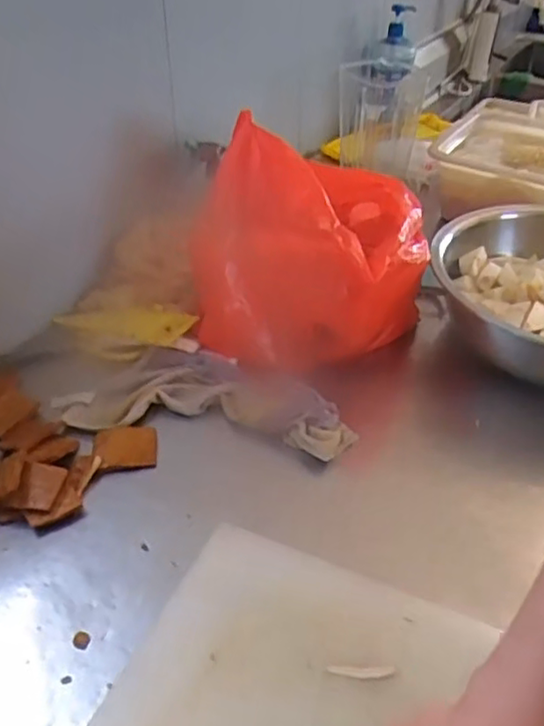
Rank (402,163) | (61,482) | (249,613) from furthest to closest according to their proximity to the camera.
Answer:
(402,163), (61,482), (249,613)

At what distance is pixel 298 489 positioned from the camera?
714 millimetres

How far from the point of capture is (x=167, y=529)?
26.35 inches

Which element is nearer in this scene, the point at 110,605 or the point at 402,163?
the point at 110,605

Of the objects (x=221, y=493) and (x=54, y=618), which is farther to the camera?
(x=221, y=493)

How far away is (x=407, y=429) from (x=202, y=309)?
0.312m

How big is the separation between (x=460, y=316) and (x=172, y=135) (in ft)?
1.549

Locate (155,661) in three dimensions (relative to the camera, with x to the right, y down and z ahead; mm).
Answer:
(-93, 241, 552)

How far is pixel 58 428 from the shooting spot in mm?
773

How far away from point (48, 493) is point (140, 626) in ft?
0.560

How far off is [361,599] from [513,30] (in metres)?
2.190

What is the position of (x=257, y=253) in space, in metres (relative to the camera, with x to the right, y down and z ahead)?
(-0.016, -0.129, 0.779)

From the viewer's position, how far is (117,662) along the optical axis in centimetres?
56.8

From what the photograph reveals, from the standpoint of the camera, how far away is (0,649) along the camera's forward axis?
57.9 cm

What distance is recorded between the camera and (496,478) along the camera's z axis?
0.731 meters

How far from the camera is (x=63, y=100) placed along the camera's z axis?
0.930m

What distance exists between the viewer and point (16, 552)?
65.0 centimetres

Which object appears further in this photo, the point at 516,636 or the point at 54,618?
the point at 54,618

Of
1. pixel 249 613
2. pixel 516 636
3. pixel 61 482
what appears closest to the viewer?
pixel 516 636

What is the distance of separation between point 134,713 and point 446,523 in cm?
34.0

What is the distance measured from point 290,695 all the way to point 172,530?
20.1cm

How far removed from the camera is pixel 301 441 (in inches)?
28.88

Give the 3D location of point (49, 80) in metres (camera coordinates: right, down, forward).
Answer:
(-0.301, -0.383, 0.901)
